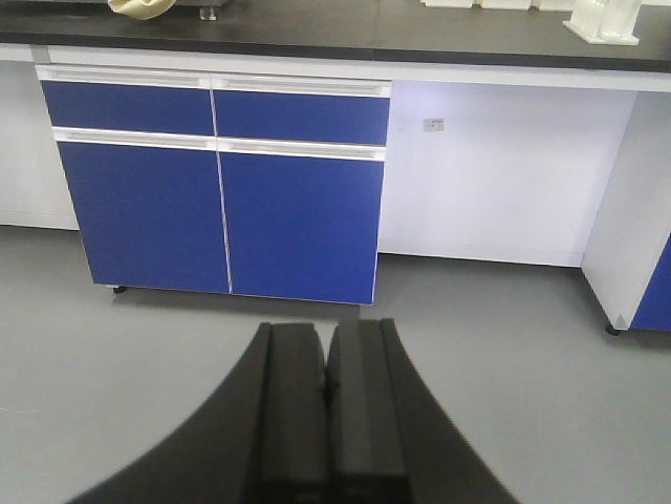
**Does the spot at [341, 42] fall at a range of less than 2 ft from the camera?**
No.

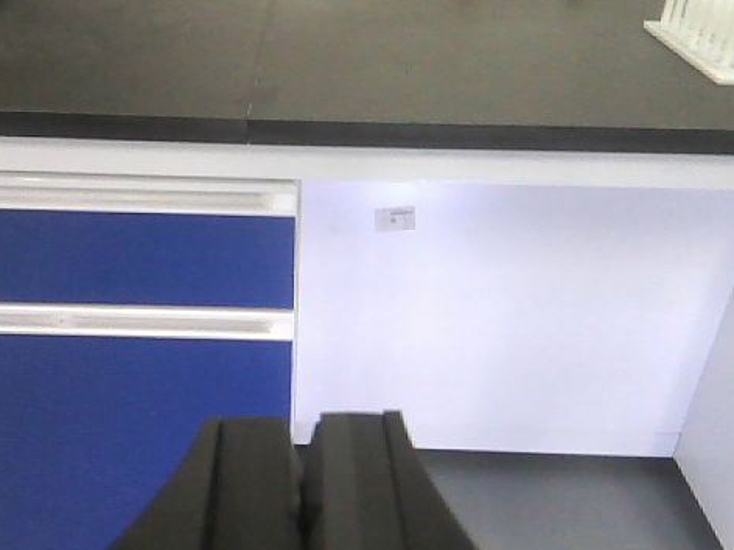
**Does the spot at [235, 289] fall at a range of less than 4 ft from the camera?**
Yes.

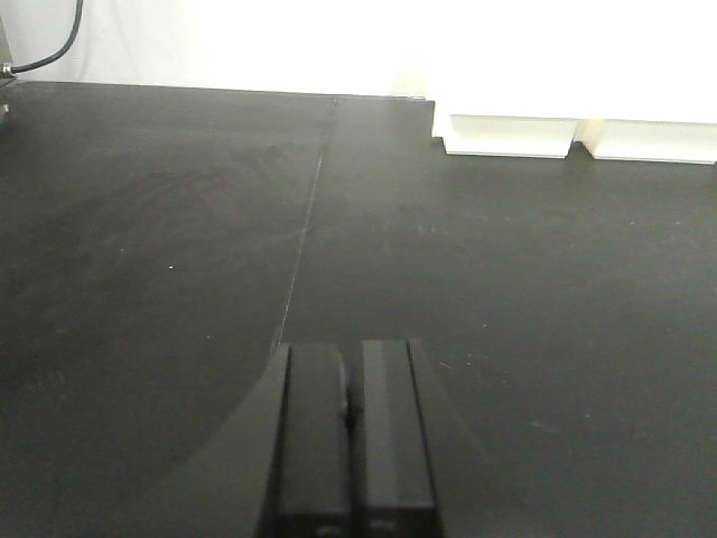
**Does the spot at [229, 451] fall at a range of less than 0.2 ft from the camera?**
No.

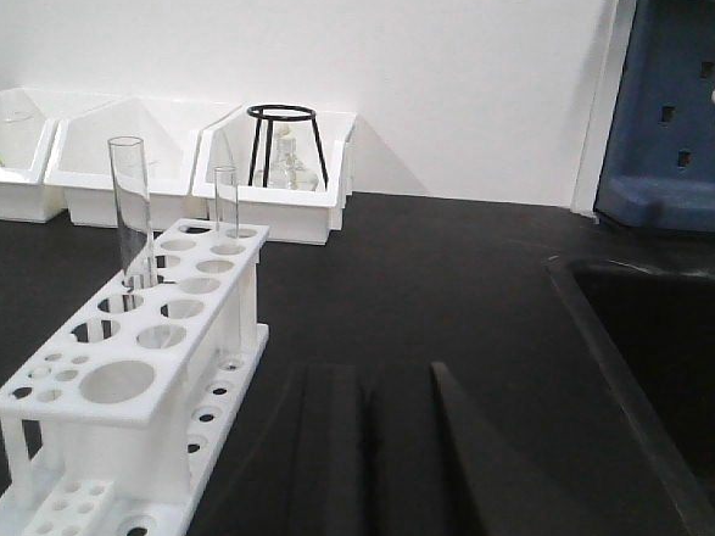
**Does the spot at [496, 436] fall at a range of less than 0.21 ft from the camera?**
No.

